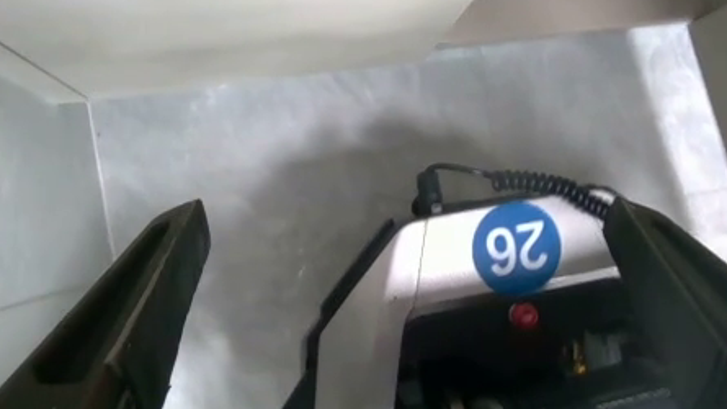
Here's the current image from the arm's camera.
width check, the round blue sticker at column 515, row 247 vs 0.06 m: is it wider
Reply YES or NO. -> YES
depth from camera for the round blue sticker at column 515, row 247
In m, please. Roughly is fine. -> about 0.55 m
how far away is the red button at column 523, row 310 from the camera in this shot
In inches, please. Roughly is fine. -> about 22 in
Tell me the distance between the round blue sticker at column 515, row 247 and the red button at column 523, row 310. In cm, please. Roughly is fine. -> about 7 cm
